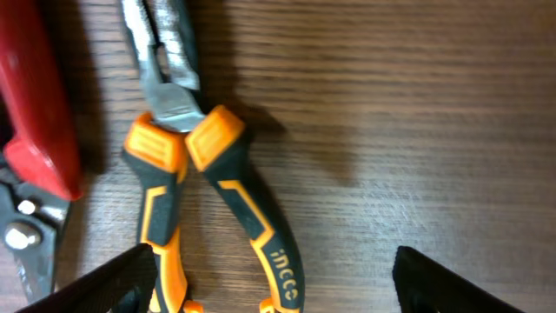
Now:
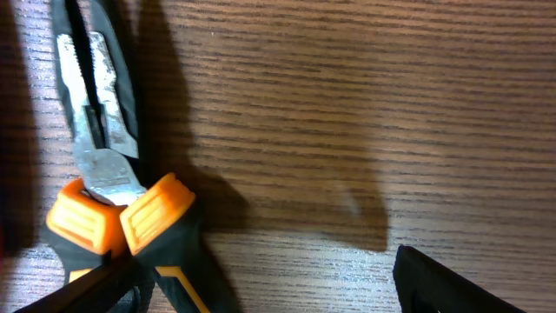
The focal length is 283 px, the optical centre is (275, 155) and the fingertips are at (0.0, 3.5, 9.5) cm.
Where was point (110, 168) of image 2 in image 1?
[174, 100]
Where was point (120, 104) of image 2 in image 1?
[183, 42]
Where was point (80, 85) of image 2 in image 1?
[141, 25]
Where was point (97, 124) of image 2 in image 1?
[162, 62]
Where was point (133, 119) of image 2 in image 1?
[193, 55]
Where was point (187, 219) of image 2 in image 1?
[240, 141]
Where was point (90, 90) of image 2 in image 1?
[153, 31]
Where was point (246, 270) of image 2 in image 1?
[282, 190]
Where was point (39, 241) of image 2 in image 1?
[108, 169]
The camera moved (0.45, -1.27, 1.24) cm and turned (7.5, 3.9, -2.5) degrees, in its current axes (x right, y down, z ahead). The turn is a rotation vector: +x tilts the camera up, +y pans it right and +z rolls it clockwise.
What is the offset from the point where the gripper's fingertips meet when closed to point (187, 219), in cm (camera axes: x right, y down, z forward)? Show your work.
Match in image 1: (240, 141)
Lens distortion: small
Corrected for the turn = (240, 141) rotated by (-7.5, -3.9, 2.5) degrees = (220, 176)
Shift in y = 176 − 219 = -43 px
Pixels from centre = 176 − 155 = 21 px
Depth = (focal length × move down − pixels from centre × move ahead) / shift = (283 × (-1.27) − 21 × 1.24) / (-43) = (-359.41 − 26.04) / (-43) = -385.45 / (-43) = 9.0 cm
Right of the camera = (x − centre x) × depth / focal length = (187 − 275) × 9.0 / 283 = -2.8 cm
Down from the camera = (y − centre y) × depth / focal length = (219 − 155) × 9.0 / 283 = 2.0 cm
From the fingertips = (right, down, depth) − fingertips = (-2.8, 2.0, 9.0) − (0.0, 3.5, 9.5) = (-2.8, -1.5, -0.5) cm
Would closing now pinch that exact spot? maybe
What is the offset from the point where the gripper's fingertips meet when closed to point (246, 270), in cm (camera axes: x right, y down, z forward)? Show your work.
Match in image 1: (282, 190)
Lens distortion: small
Corrected for the turn = (282, 190) rotated by (-7.5, -3.9, 2.5) degrees = (260, 228)
Shift in y = 228 − 270 = -42 px
Pixels from centre = 228 − 155 = 73 px
Depth = (focal length × move down − pixels from centre × move ahead) / shift = (283 × (-1.27) − 73 × 1.24) / (-42) = (-359.41 − 90.52) / (-42) = -449.93 / (-42) = 10.7 cm
Right of the camera = (x − centre x) × depth / focal length = (246 − 275) × 10.7 / 283 = -1.1 cm
Down from the camera = (y − centre y) × depth / focal length = (270 − 155) × 10.7 / 283 = 4.3 cm
From the fingertips = (right, down, depth) − fingertips = (-1.1, 4.3, 10.7) − (0.0, 3.5, 9.5) = (-1.1, 0.8, 1.2) cm
Would closing now pinch that exact spot? maybe
